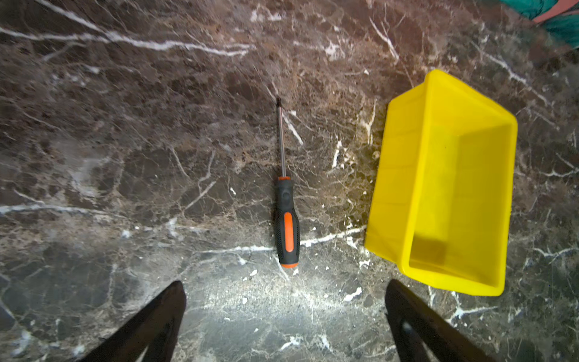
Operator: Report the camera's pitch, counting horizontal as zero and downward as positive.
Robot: Approximately 71 degrees.
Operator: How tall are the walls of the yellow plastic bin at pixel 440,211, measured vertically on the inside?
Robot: Approximately 71 millimetres.
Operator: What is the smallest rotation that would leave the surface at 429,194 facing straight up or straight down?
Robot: Approximately 1 degree.
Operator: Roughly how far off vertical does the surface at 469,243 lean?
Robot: Approximately 5 degrees.
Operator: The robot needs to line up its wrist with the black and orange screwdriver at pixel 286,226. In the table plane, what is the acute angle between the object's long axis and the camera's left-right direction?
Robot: Approximately 89 degrees.
